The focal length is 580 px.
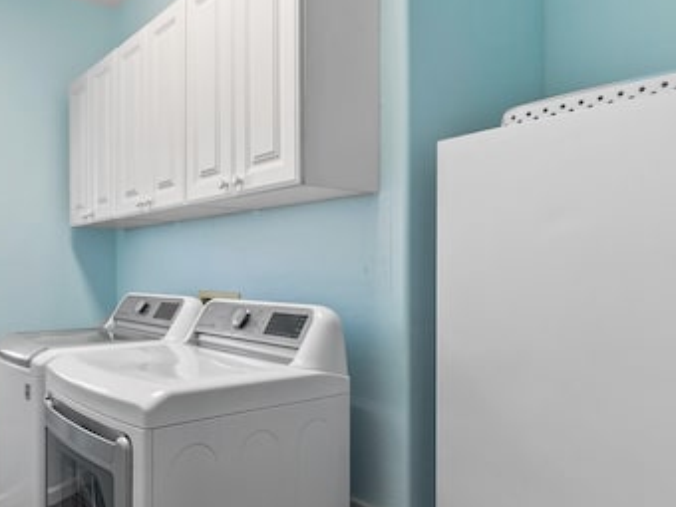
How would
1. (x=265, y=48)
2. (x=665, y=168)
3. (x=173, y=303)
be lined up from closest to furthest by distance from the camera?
(x=665, y=168)
(x=265, y=48)
(x=173, y=303)

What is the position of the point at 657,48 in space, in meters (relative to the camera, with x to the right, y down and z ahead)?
(0.92, -0.60, 1.93)

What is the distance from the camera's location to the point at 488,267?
60.9 inches

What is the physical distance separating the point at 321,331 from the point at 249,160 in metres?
0.60

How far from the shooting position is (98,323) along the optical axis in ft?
10.4

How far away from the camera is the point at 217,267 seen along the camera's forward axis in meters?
2.48

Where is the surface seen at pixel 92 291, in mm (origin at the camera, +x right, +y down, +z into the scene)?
(-1417, 218, 3126)

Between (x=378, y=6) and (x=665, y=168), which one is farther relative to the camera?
(x=378, y=6)

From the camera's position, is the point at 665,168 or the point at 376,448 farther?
the point at 376,448

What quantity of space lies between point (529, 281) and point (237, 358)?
87cm

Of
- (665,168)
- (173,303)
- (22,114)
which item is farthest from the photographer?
(22,114)

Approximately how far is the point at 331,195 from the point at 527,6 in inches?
38.0

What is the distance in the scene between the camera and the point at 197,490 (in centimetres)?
131

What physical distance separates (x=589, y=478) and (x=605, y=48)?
137cm

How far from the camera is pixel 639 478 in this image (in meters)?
1.28

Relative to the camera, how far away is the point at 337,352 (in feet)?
5.58

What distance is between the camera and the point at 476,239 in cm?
157

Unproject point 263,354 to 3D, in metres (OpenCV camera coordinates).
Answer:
(-0.24, 0.32, 1.78)

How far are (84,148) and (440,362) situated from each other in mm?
2139

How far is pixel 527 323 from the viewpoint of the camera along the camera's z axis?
1467 mm

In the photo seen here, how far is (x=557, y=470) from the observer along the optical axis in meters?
1.39

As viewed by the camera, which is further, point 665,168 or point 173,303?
point 173,303

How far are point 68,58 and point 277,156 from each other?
200 centimetres
